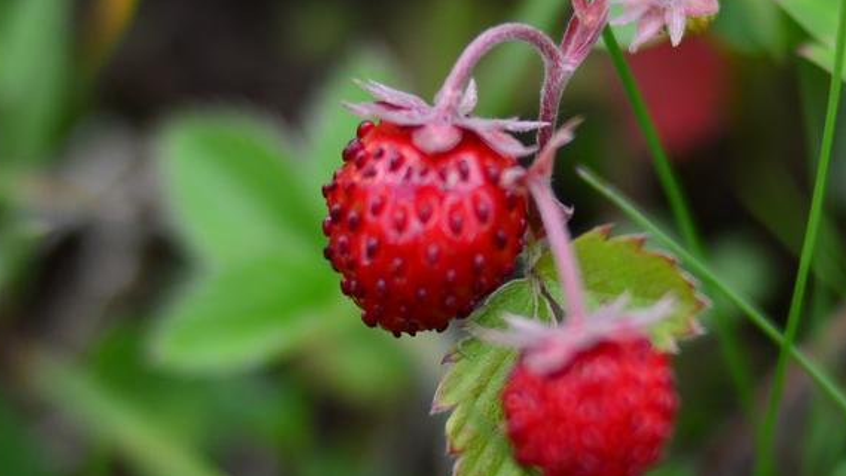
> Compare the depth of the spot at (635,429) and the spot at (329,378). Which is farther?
spot at (329,378)
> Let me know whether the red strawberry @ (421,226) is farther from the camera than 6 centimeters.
yes
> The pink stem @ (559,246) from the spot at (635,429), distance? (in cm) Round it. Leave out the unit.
1
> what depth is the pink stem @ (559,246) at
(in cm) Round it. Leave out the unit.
12
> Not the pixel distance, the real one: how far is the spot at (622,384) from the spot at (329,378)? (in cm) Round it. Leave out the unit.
7
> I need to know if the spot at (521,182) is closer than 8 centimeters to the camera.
no
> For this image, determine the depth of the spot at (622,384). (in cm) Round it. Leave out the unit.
12
